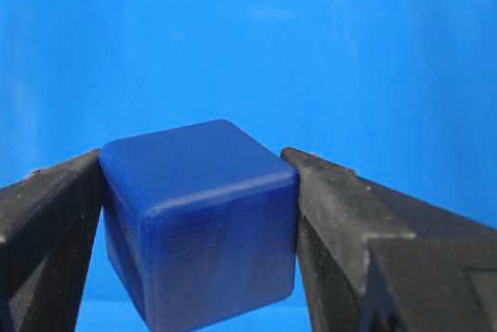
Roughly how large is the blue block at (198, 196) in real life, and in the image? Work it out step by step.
Actual size ≈ 4.9 cm
Endpoints: (185, 127), (223, 320)
Size in pixels = √((223 - 185)² + (320 - 127)²) = 197 px
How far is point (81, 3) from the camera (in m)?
0.452
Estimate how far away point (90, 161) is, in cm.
14.3
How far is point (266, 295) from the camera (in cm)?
15.0
